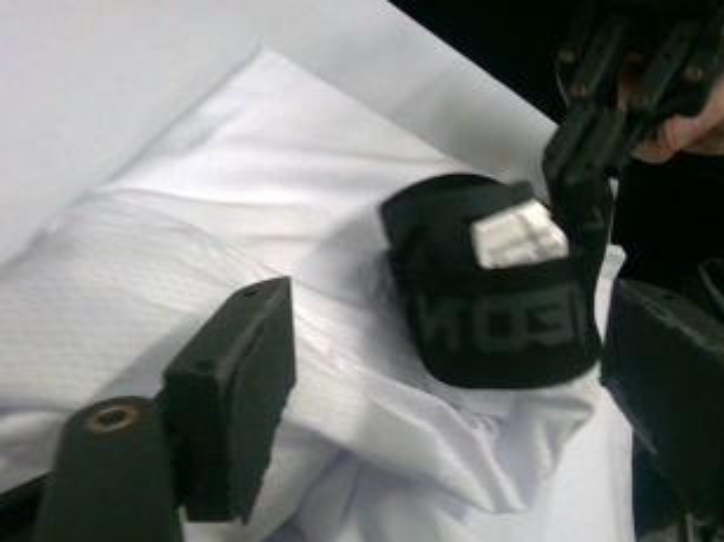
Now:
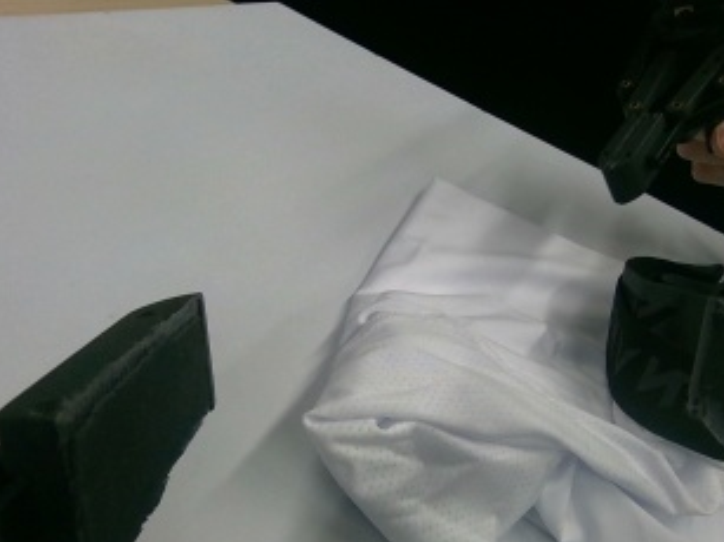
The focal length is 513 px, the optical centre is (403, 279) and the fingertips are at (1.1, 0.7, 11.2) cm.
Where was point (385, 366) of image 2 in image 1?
[18, 309]
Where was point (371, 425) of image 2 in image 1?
out of view
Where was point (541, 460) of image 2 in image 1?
[304, 460]
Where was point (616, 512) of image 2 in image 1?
[409, 517]
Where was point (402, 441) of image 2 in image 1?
[15, 448]
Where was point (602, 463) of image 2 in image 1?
[396, 456]
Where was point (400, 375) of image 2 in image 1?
[40, 326]
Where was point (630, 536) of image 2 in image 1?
out of view
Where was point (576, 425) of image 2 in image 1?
[367, 400]
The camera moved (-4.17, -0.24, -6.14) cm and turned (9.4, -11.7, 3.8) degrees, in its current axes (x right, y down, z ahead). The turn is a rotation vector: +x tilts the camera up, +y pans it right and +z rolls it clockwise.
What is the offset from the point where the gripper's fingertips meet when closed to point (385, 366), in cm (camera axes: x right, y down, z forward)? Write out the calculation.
Match in image 1: (18, 309)
Lens distortion: small
Corrected for the turn = (18, 309) rotated by (-9.4, 11.7, -3.8) degrees = (160, 407)
Disparity in x = 160 - 385 = -225 px
Pixels from centre = 160 - 403 = -243 px
Depth = (focal length * move right - pixels from centre * move ahead) / disparity = (513 * (-4.17) - (-243) * (-6.14)) / (-225) = (-2139.21 - 1492.02) / (-225) = -3631.23 / (-225) = 16.1 cm
Right of the camera = (x - centre x) * depth / focal length = (385 - 403) * 16.1 / 513 = -0.6 cm
Down from the camera = (y - centre y) * depth / focal length = (366 - 279) * 16.1 / 513 = 2.7 cm
Offset = (right, down, depth) - fingertips = (-0.6, 2.7, 16.1) - (1.1, 0.7, 11.2) = (-1.7, 2.0, 4.9) cm
Is that point where the fingertips would close? no
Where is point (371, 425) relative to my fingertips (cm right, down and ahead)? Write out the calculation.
Match in image 1: out of view, so can't triangulate
Depth: about 14.7 cm
Right of the camera = (x - centre x) * depth / focal length = (371 - 403) * 14.7 / 513 = -0.9 cm
Down from the camera = (y - centre y) * depth / focal length = (425 - 279) * 14.7 / 513 = 4.2 cm
Offset = (right, down, depth) - fingertips = (-0.9, 4.2, 14.7) - (1.1, 0.7, 11.2) = (-2.0, 3.5, 3.5) cm
Is that point where the fingertips would close? no
